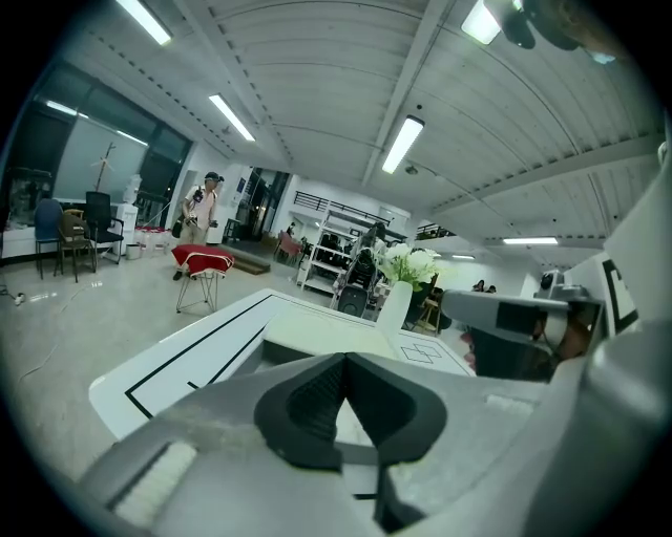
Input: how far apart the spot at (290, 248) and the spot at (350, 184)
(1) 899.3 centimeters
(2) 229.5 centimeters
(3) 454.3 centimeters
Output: (2) 229.5 centimeters
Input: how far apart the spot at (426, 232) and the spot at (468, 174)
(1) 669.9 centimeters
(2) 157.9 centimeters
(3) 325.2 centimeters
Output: (3) 325.2 centimeters
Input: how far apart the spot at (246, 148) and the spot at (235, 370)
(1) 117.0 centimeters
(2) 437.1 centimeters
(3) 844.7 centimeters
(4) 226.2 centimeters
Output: (2) 437.1 centimeters
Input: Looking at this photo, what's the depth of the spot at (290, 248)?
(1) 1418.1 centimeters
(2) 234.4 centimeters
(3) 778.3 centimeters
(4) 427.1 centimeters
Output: (4) 427.1 centimeters
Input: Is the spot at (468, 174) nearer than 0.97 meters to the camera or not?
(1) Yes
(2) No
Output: (2) No
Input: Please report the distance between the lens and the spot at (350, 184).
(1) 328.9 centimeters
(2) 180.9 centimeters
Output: (1) 328.9 centimeters
